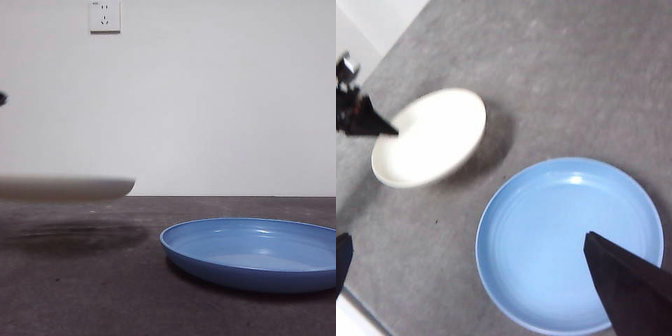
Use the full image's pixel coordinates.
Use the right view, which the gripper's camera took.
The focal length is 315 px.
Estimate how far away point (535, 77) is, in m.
0.526
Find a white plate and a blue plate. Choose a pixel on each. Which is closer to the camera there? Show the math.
White plate: pixel (431, 136), depth ≈ 53.1 cm
Blue plate: pixel (567, 241), depth ≈ 35.6 cm
Compare the depths: 35.6 < 53.1
Closer: blue plate
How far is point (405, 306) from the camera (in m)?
0.417
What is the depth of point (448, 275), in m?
0.411
